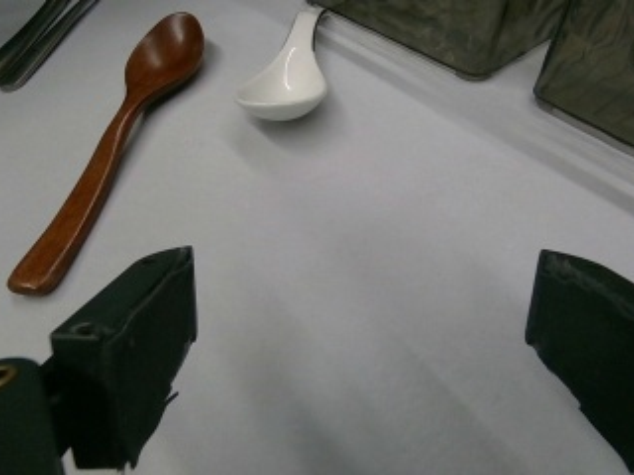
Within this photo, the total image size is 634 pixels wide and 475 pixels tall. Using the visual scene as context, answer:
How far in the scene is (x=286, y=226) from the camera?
6.58 inches

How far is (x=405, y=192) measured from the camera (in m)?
0.173

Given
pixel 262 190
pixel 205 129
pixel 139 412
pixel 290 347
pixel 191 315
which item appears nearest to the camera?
pixel 139 412

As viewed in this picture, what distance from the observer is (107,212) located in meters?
0.180

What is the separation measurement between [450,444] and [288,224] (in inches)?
3.67

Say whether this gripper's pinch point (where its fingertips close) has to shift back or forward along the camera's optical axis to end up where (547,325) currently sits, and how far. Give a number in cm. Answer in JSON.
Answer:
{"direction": "back", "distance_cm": 2.5}

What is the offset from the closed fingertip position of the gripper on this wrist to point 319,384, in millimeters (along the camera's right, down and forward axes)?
(-8, 37, 15)

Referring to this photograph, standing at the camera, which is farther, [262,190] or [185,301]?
[262,190]

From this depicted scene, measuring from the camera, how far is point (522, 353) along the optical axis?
5.01 inches

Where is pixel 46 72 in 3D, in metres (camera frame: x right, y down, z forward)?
(-0.164, -0.101, 0.260)

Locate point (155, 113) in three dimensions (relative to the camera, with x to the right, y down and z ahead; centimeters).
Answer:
(-8.4, -6.4, 22.3)

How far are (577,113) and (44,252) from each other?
22.5 cm

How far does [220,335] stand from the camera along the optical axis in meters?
0.140

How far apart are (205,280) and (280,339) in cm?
3.7

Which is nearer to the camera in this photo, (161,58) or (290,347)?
(290,347)

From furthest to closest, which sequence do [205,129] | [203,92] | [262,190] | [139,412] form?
[203,92]
[205,129]
[262,190]
[139,412]

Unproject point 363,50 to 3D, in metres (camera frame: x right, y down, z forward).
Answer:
(0.026, -0.107, 0.245)

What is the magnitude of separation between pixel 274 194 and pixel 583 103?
137mm

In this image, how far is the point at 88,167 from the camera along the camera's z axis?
7.41 inches

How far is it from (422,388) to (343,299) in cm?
3.8

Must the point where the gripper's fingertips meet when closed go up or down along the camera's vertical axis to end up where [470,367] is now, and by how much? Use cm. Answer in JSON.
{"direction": "down", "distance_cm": 3.2}

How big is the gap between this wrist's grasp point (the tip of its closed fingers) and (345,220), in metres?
0.056

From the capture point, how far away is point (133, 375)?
6.6 cm

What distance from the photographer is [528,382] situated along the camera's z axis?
12.2 centimetres

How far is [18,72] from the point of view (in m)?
0.255

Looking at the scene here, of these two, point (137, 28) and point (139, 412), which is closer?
point (139, 412)
